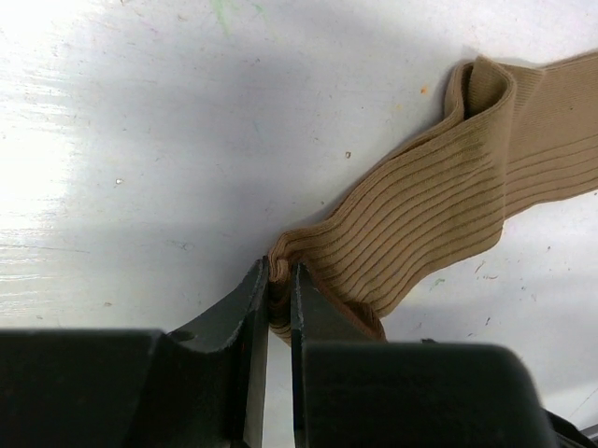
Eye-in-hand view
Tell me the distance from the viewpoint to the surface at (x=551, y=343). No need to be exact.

29 cm

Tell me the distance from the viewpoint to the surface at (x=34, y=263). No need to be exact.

12 cm

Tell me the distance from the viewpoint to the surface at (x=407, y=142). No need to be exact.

16 cm

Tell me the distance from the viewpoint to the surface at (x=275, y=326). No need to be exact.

16 cm

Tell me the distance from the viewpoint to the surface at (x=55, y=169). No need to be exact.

11 cm

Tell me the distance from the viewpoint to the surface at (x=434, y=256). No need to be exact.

19 cm

